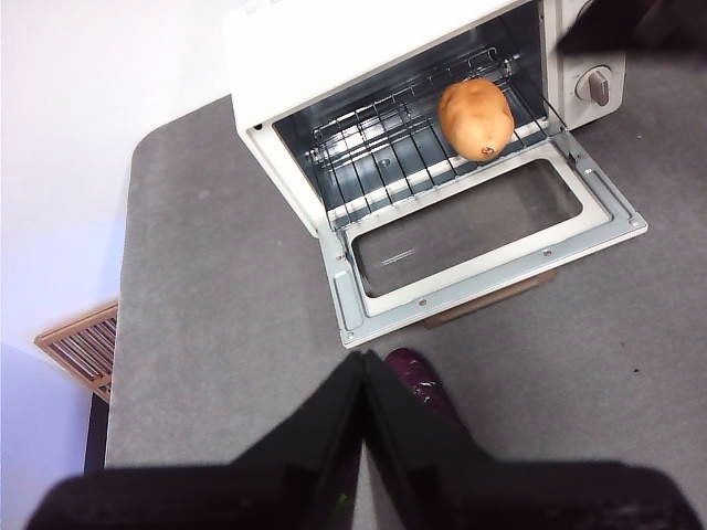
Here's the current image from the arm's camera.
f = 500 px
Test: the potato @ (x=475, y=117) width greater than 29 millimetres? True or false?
True.
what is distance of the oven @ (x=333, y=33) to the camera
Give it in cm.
46.7 centimetres.
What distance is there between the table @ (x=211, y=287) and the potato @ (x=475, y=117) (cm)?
Looks like 38.1 centimetres.
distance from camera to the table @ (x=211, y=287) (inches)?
25.2 inches or so.
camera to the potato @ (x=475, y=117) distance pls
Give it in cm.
48.1 centimetres or so.
